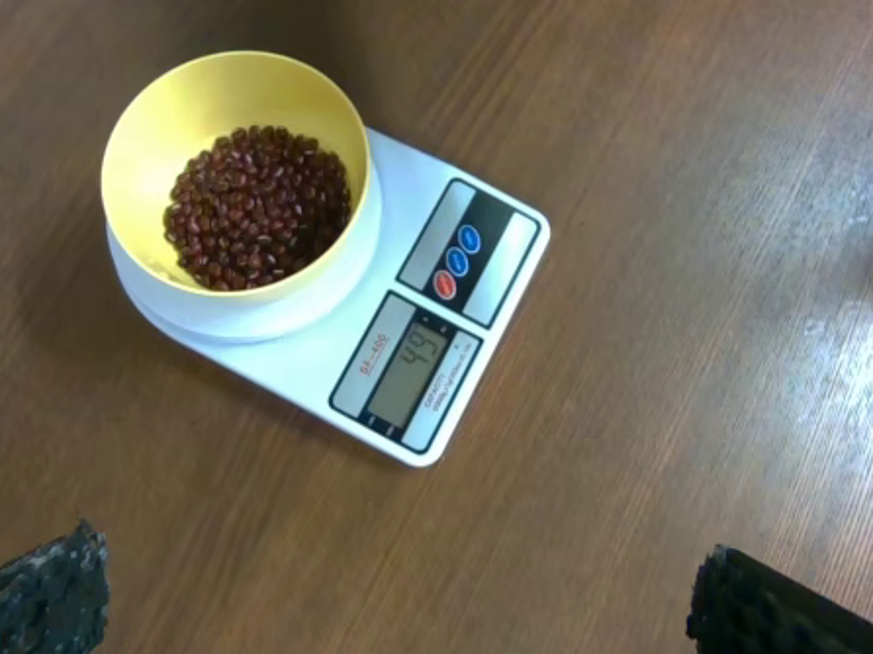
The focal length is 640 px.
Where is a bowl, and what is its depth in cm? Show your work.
Location: (237, 89)
Edges: (205, 58), (268, 301)
Size in the image = sqrt((268 - 205)^2 + (301 - 58)^2) = 251 px
Real size: about 11.9 cm
Distance = focal length * real size / size in the image = 640 * 11.9 / 251 = 30.3 cm
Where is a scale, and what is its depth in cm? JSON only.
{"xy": [406, 310], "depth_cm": 32.9}
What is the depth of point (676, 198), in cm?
36.4
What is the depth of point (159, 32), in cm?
40.1
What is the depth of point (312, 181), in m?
0.319
